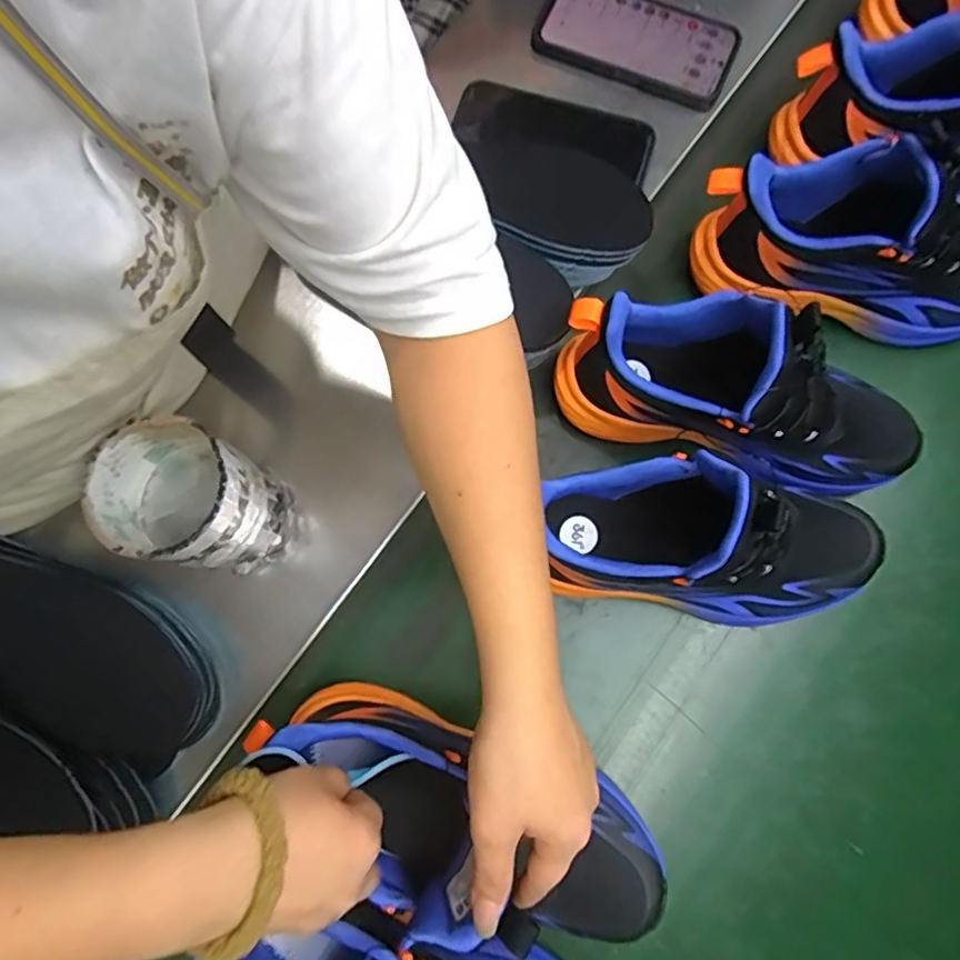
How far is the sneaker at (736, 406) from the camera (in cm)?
43.6
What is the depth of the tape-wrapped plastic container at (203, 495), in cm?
41.4
